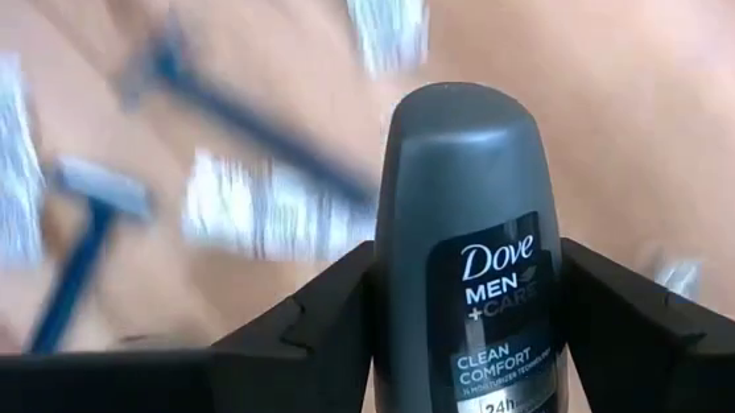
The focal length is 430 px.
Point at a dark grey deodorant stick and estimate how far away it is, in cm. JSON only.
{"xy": [470, 359], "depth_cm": 7.6}
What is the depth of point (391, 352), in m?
0.08
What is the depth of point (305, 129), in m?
0.18
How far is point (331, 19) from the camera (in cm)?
17.5
